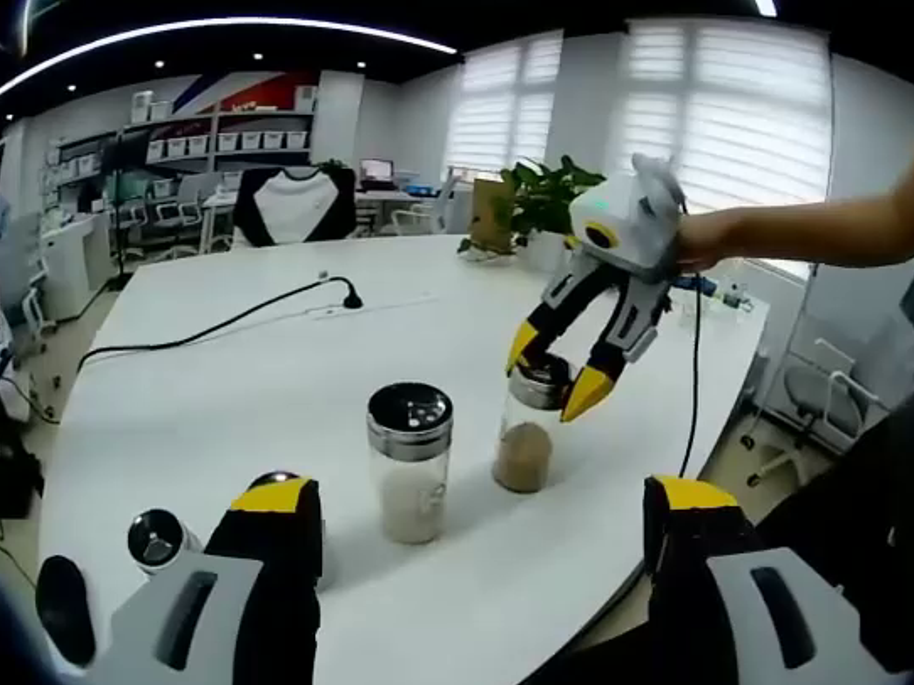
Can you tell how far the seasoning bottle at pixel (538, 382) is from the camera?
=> Somewhere near 0.266 meters.
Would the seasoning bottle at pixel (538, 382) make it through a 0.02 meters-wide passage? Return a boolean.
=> false
